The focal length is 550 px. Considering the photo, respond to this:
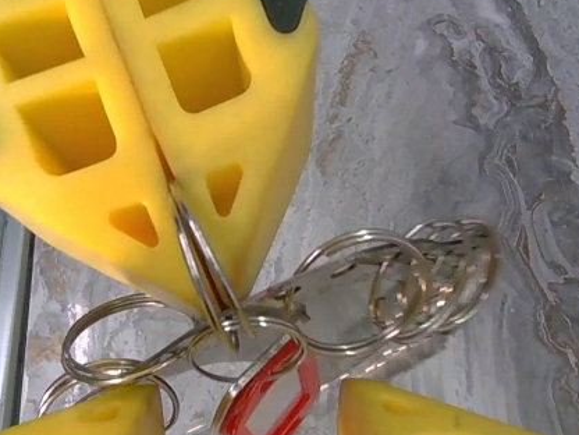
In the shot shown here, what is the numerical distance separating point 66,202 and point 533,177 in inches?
11.80

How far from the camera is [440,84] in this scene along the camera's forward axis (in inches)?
13.87

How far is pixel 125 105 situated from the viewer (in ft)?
0.22

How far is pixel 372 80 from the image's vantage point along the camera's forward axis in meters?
0.35

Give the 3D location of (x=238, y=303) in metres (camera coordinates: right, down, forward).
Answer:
(-0.007, 0.011, 0.073)

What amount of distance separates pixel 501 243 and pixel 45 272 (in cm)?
24.1

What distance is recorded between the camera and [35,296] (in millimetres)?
274

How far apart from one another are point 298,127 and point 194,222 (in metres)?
0.02

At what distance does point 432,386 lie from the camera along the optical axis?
256mm

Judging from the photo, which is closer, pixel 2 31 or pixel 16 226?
pixel 2 31

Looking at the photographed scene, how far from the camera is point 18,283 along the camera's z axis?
0.920ft

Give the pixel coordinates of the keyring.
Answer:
(198, 247)

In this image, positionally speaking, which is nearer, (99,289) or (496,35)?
(99,289)

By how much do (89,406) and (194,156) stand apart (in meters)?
0.04

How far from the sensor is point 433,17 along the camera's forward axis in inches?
15.18

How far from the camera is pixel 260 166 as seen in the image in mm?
71

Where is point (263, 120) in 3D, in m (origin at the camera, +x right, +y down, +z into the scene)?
(-0.003, -0.012, 0.069)

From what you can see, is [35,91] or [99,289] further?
[99,289]
